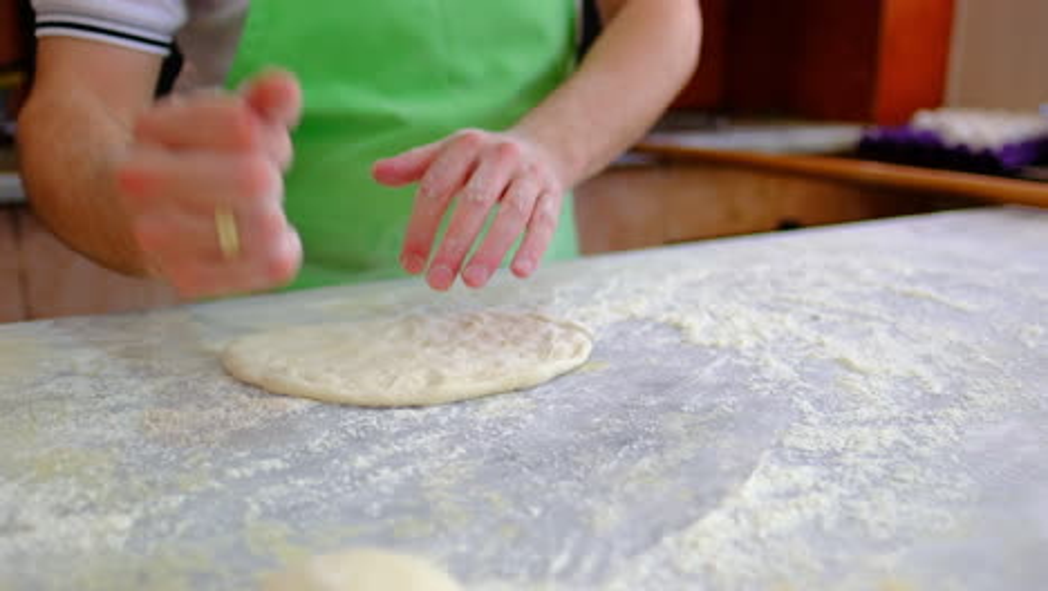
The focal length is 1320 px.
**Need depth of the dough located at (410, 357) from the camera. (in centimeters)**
84.1cm

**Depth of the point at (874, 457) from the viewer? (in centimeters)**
71.3cm

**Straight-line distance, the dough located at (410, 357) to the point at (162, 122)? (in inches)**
10.1in

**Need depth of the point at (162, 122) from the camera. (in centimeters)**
64.0cm

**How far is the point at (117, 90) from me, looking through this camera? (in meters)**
0.949m

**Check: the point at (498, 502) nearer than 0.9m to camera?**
Yes

